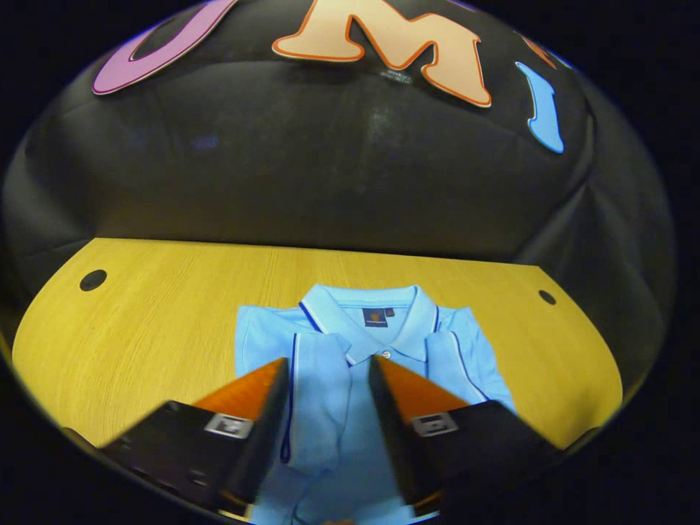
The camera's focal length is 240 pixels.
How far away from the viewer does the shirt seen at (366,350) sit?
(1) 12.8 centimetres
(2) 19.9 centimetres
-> 2
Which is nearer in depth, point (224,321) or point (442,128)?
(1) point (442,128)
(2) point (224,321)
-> 2
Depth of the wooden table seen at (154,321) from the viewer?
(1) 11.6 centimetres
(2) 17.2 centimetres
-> 2
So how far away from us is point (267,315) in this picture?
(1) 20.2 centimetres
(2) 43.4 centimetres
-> 1
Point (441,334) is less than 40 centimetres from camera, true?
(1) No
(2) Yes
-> 2
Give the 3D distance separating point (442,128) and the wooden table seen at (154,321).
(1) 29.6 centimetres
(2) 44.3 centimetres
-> 2
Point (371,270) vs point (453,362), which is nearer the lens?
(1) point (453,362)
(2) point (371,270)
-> 1
